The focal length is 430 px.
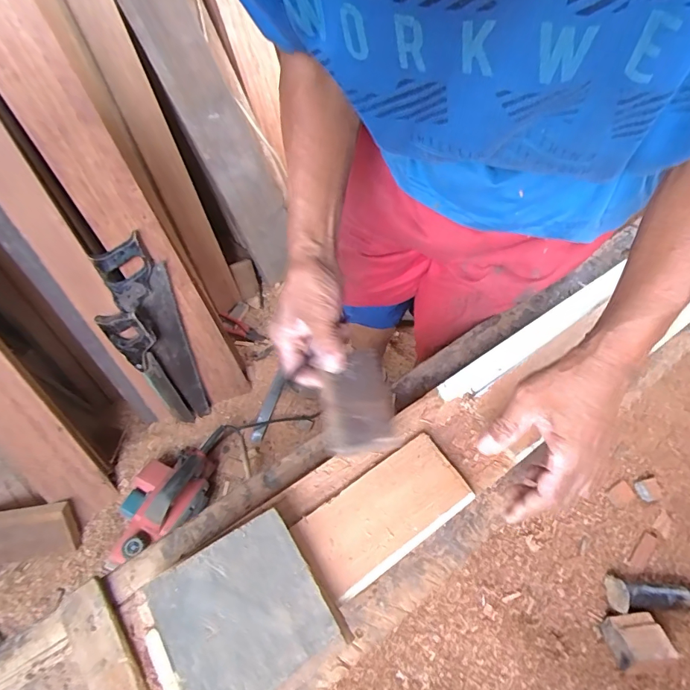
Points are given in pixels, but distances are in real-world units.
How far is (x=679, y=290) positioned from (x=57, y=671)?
1.874 feet

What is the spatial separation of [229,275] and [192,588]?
103.3 cm

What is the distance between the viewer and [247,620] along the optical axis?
0.309 m

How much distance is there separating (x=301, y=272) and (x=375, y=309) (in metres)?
0.399

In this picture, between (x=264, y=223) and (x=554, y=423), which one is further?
(x=264, y=223)

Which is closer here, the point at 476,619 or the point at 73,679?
the point at 73,679

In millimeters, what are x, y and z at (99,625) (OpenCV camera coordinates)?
(-202, 231, 353)

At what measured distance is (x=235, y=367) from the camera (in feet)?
3.424

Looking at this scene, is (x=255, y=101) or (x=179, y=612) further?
(x=255, y=101)

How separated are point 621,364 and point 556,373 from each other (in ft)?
0.156

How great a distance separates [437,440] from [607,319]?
0.182 m

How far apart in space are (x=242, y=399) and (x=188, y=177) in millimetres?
579

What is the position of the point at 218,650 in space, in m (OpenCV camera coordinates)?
(-0.088, 0.213, 0.299)

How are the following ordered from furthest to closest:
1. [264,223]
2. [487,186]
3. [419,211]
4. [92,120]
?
[264,223] > [92,120] > [419,211] > [487,186]

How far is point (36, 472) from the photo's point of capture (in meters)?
0.782

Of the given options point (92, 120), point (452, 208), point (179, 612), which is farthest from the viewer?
point (92, 120)

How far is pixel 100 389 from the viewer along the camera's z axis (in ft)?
4.182

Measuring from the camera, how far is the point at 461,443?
41.8cm

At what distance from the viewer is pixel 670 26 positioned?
19.1 cm

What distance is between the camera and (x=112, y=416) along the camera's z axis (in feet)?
3.637

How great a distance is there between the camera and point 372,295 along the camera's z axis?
73.9 centimetres

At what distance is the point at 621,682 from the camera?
541 millimetres

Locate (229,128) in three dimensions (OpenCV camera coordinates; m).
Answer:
(-0.303, -0.570, 1.127)
